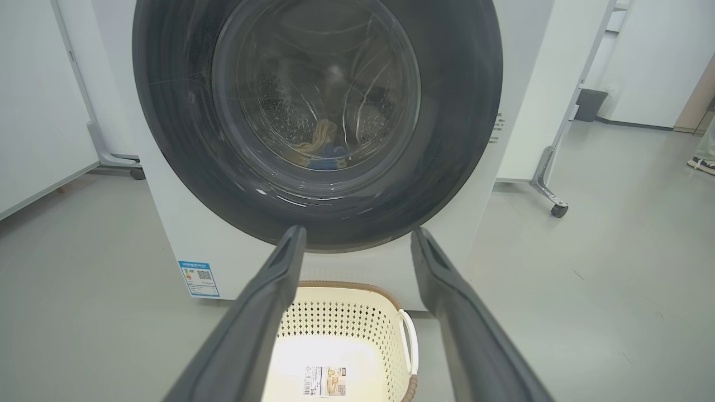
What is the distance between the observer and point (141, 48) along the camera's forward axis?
1.079ft

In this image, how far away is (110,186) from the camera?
1133 millimetres

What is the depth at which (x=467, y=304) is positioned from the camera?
0.222 ft

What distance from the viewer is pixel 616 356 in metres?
0.579

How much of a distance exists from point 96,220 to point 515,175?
165.8cm

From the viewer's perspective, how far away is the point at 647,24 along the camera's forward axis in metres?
2.340

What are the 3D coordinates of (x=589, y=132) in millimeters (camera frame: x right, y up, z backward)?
(2083, 566, -2379)

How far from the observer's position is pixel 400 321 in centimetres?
47.4

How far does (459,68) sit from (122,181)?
1.444m

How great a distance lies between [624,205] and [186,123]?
1705 millimetres

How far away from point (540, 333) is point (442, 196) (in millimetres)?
487

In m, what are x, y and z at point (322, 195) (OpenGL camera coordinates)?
(-0.061, -0.001, -0.480)

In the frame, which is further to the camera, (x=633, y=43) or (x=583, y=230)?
(x=633, y=43)

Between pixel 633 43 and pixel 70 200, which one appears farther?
pixel 633 43

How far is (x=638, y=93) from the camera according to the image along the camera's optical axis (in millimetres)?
2649

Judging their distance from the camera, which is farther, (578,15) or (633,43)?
(633,43)

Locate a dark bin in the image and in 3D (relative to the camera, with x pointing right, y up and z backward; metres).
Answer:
(589, 104), at (2.405, 0.942, -2.729)

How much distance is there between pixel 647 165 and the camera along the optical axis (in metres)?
1.735
